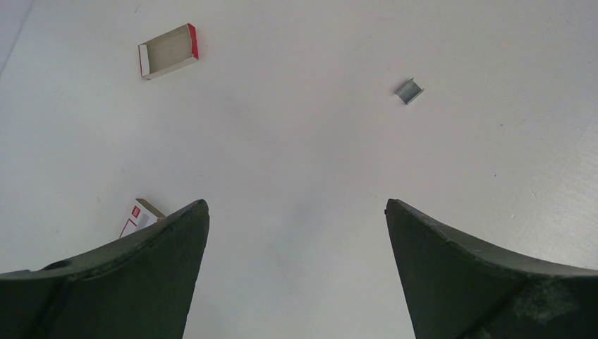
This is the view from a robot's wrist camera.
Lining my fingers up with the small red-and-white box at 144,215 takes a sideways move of 15.4 centimeters left.
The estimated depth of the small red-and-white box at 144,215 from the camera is 30.2 centimeters.
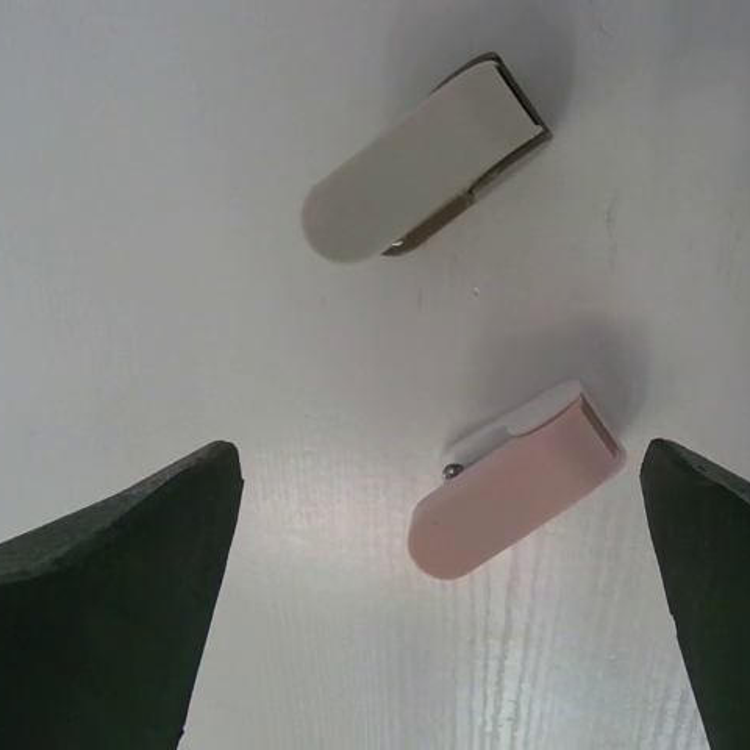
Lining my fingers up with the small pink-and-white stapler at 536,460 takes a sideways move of 2.7 centimeters right.
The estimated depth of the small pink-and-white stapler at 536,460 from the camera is 18.8 centimeters.
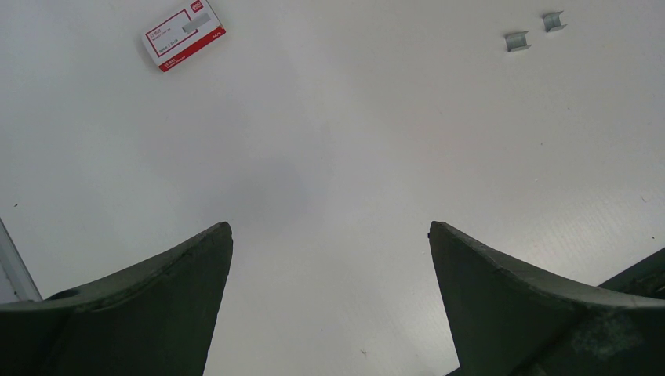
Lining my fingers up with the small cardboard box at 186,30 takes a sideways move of 12.9 centimeters left.
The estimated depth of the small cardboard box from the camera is 29.9 centimeters.
